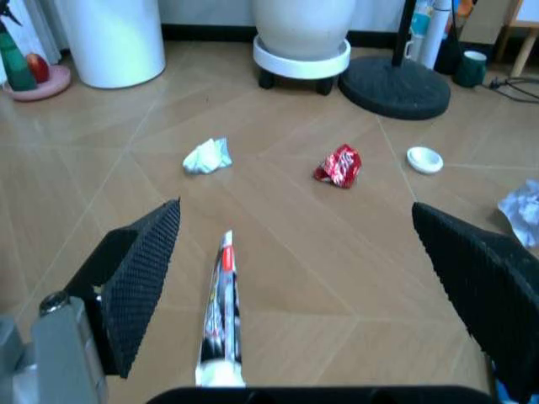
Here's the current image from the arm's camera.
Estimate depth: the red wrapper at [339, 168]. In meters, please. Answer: 0.689 meters
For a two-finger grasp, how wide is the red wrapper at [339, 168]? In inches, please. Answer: 3.3 inches
